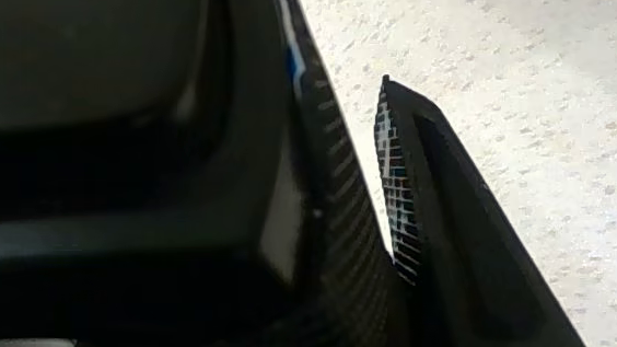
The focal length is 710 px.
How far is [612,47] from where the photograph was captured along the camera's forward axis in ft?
1.360

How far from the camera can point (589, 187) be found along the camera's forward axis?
358 millimetres

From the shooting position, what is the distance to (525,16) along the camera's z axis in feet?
1.410

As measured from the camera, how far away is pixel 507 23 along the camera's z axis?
42.6 centimetres

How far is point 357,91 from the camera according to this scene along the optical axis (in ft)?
1.292

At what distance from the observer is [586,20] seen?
42.8 centimetres

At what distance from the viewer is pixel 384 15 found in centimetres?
42.7

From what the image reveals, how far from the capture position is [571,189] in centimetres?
35.7

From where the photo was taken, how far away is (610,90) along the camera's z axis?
1.298 feet
